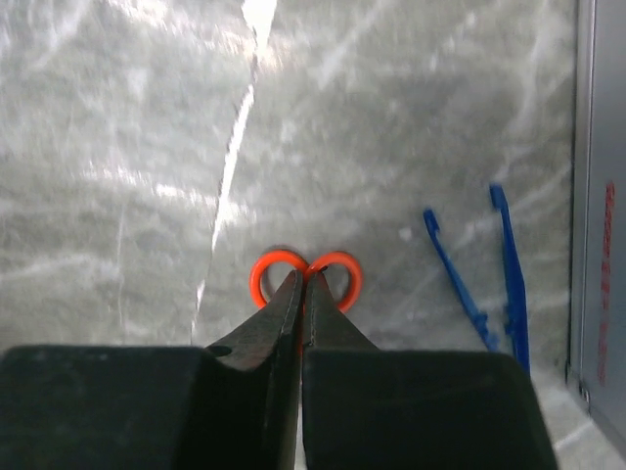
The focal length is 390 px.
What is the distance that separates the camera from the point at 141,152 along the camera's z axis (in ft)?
0.455

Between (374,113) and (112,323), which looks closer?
(374,113)

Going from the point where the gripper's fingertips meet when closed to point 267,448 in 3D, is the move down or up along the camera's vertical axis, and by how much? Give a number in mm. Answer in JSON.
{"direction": "down", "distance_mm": 19}

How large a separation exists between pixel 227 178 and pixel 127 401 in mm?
116

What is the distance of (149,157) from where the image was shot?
139 mm

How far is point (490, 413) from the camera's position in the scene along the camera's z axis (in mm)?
30

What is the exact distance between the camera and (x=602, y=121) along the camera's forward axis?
4.55 inches

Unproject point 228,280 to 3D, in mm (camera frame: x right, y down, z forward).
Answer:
(-37, 19, 154)

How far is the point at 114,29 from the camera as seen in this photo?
0.412 feet

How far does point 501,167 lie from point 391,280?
5.7 cm

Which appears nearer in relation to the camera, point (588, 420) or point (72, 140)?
point (72, 140)

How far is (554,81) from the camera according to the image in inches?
4.95

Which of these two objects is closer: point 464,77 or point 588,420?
point 464,77

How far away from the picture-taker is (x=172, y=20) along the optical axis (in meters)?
0.124

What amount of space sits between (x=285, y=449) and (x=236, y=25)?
122 millimetres

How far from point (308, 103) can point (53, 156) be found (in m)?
0.096

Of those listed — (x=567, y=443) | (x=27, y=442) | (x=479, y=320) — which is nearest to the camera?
(x=27, y=442)

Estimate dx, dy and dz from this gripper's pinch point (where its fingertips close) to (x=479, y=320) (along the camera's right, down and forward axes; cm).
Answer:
(6.9, 1.7, 0.4)

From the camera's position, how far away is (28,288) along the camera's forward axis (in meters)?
0.159

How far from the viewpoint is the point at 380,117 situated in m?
0.132

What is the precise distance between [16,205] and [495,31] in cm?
18.3

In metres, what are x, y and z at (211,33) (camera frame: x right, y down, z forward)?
(-0.035, -0.065, 0.125)

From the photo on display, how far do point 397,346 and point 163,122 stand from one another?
4.95 inches

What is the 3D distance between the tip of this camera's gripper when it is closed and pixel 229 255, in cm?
3.2

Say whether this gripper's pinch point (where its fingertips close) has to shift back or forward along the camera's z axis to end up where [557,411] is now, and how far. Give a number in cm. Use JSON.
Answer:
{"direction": "forward", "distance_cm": 2.0}

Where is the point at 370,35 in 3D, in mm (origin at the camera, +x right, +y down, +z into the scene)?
(16, -64, 123)

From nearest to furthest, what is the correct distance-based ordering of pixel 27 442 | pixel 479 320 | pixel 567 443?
pixel 27 442, pixel 479 320, pixel 567 443
